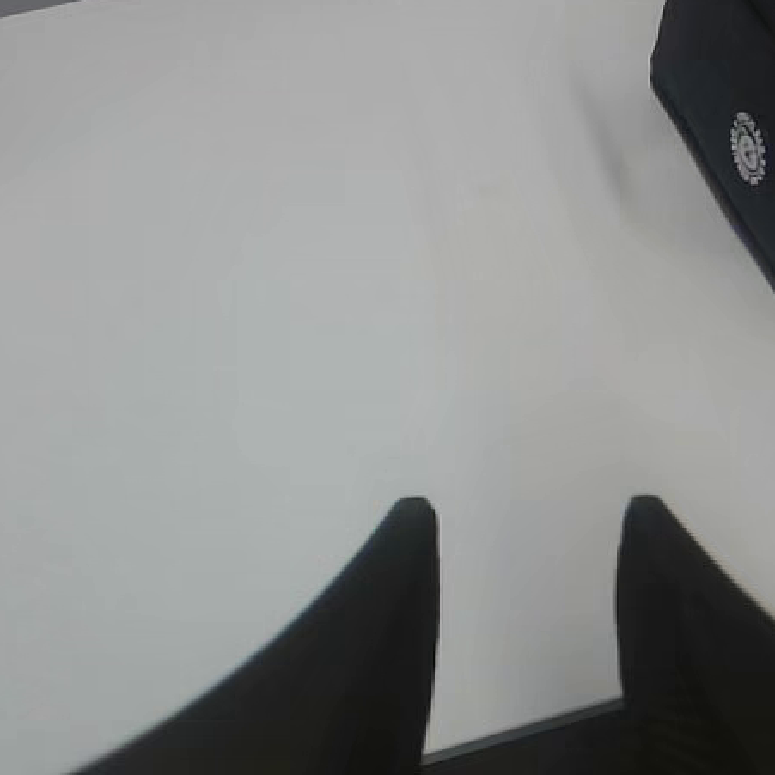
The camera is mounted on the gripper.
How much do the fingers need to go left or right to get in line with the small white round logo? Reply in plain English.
For the small white round logo: 11.4 cm to the right.

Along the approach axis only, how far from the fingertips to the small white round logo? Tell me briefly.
About 32.3 cm, forward only.

